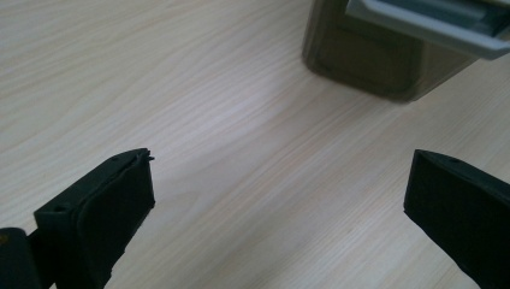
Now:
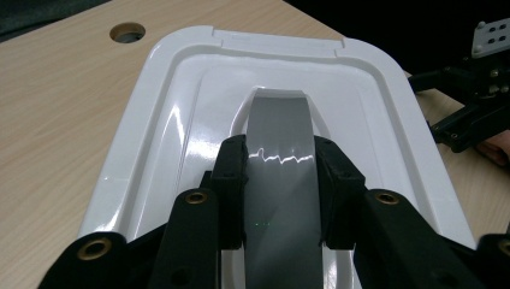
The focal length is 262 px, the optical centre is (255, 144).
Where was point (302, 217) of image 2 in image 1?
out of view
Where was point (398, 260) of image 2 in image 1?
on the gripper
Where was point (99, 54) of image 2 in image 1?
out of view
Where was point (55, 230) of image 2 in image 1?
[192, 91]
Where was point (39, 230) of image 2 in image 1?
[177, 89]
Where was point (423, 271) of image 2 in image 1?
on the gripper
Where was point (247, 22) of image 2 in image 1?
out of view
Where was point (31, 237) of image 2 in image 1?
[172, 93]
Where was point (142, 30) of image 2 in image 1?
out of view
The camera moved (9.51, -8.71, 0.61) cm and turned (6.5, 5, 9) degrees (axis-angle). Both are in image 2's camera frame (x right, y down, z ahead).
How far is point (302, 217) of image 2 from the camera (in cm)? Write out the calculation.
Match in image 1: out of view, so can't triangulate
Depth by eye ~ 8.8 cm
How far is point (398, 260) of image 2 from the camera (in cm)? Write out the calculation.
Match in image 1: it moves with the camera, so can't triangulate
Depth by eye ~ 5.1 cm
